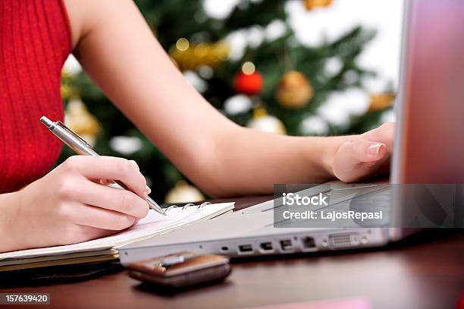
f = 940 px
Prompt: depth of the brown leather case at pixel <181, 270>
In inches, please. Return JSON.
Response: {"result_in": 26}

Prompt: Tell me the distance from the viewpoint to the red ornament at pixel <248, 83>. In inches, please. Return JSON.
Response: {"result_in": 82}

Prompt: How far away does the pen clip at pixel <73, 133> sit from the point where this was shot in inches? Return JSON.
Response: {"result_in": 33}

Prompt: Any idea how far the brown leather case at pixel <181, 270> is from pixel <116, 207> in inches? Return JSON.
Response: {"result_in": 6}

Prompt: In this picture, how far from the camera is the silver pen at pixel <86, 151> in inches? Return JSON.
Response: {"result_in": 33}

Prompt: what depth is pixel <116, 207> at
In inches, please. Return JSON.
Response: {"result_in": 31}

